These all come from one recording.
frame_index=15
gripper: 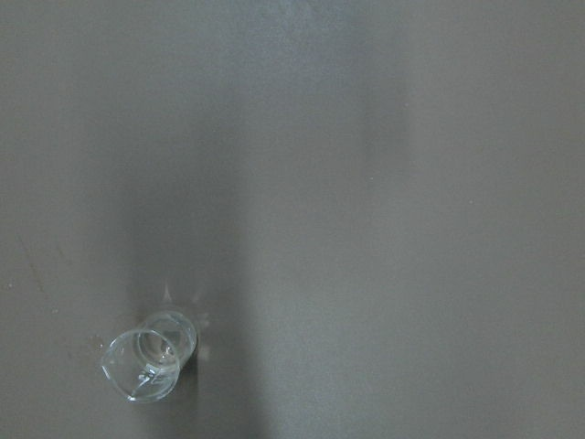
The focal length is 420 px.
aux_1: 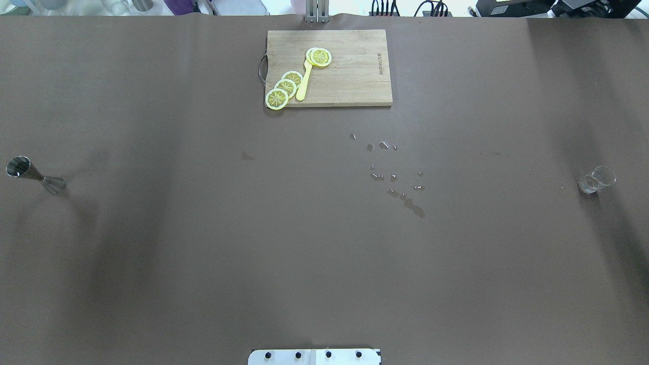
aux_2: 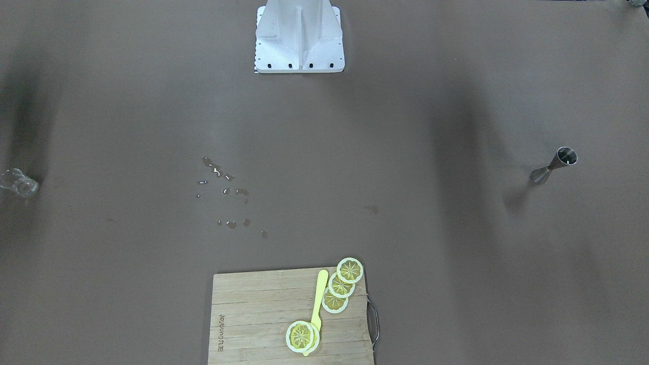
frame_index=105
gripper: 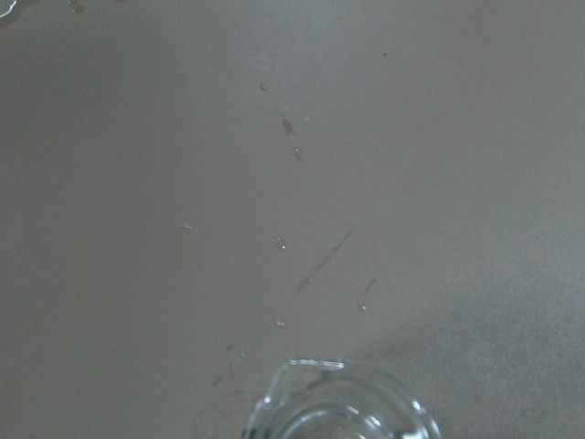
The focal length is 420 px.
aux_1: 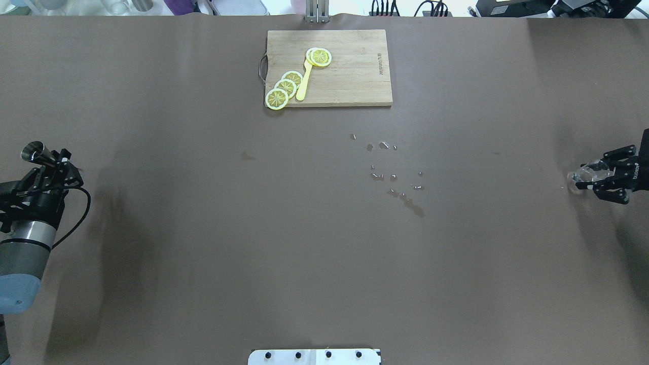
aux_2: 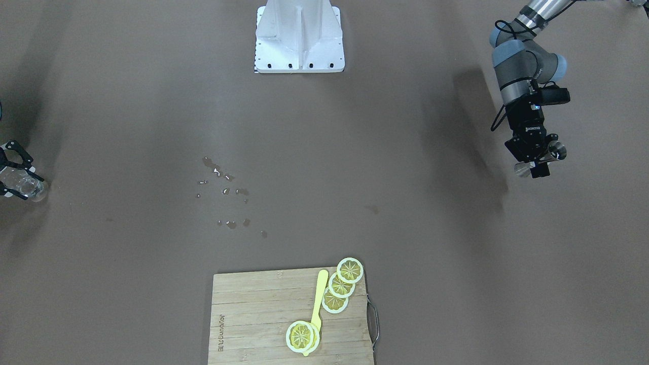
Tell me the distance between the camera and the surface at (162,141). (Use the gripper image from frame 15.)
About 33.3 cm.
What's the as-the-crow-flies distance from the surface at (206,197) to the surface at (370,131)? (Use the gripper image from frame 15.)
About 14.0 cm.
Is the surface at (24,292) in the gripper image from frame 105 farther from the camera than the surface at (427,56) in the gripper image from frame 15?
No.
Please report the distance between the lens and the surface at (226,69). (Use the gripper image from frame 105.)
About 30.2 cm.
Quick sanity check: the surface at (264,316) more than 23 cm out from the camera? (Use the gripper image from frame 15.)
Yes.
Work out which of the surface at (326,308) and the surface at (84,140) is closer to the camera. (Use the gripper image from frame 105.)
The surface at (326,308).
